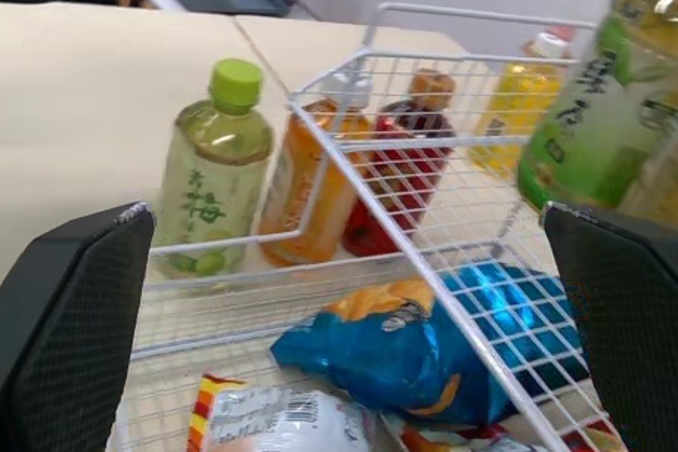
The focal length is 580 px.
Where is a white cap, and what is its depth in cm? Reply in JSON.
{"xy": [346, 89], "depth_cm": 28.7}
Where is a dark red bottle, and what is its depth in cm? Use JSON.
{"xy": [409, 120], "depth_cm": 41.5}
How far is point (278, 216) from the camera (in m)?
0.40
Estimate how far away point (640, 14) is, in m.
0.24
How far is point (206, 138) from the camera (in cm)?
33.6
